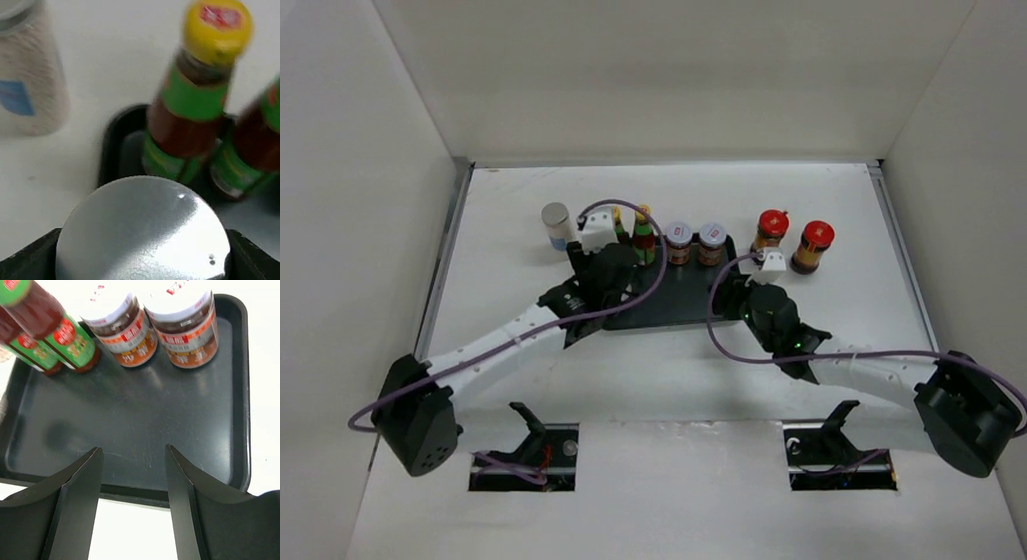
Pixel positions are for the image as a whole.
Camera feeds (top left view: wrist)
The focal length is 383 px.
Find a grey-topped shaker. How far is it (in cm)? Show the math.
Position in the image: (142, 279)
Opposite edges: (56, 266), (229, 266)
Span in pixels = 229 − 56 = 173 px
True span ≈ 5.5 cm
Depth = focal length × true span ÷ span in pixels = 383 × 5.5 ÷ 173 = 12.2 cm
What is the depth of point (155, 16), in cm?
40.3
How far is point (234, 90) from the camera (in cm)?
38.7
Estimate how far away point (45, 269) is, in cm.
11.8
